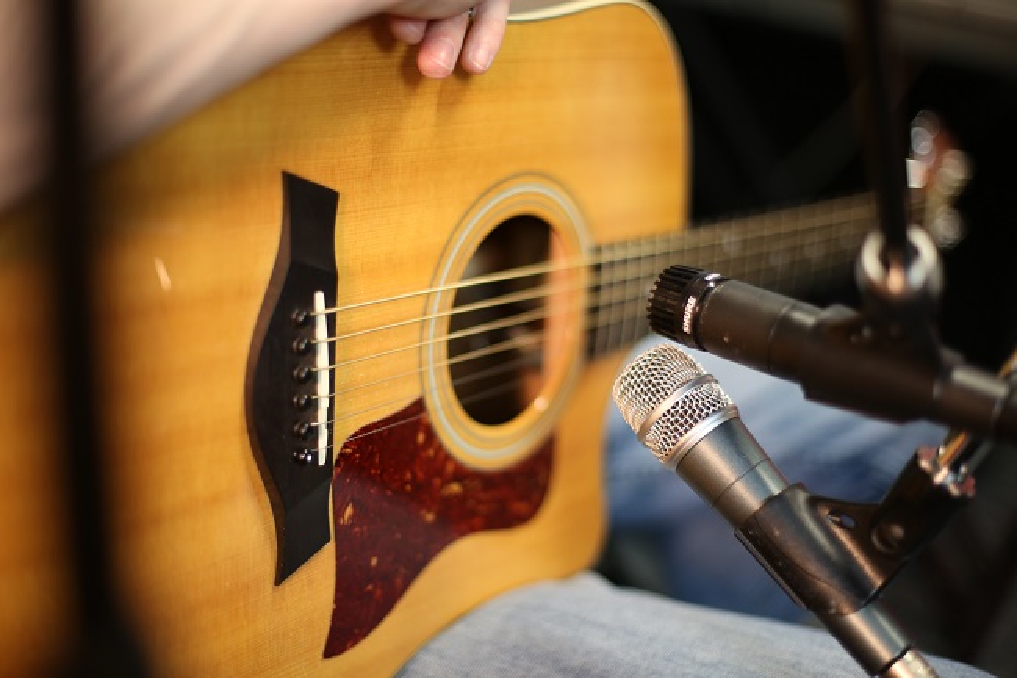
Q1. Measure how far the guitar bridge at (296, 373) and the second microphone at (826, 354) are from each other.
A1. ~9.1 in

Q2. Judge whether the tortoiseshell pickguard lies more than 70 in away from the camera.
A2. No.

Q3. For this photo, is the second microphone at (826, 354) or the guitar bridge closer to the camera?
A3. Looks like the second microphone.

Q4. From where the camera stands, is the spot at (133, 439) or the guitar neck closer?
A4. I'd say the spot at (133, 439).

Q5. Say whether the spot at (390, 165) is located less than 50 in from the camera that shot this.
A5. Yes.

